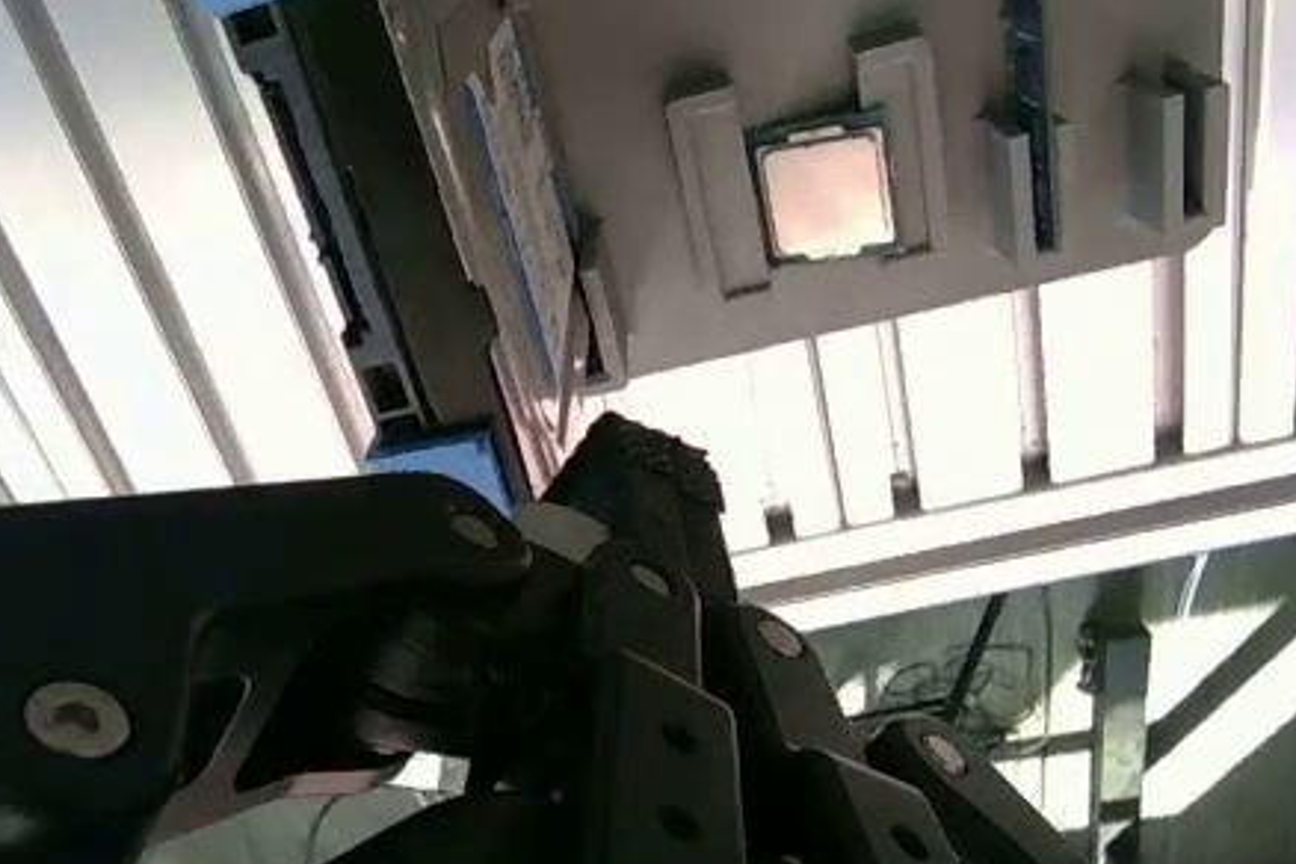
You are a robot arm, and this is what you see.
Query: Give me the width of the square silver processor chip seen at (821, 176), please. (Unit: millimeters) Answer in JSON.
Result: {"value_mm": 30}
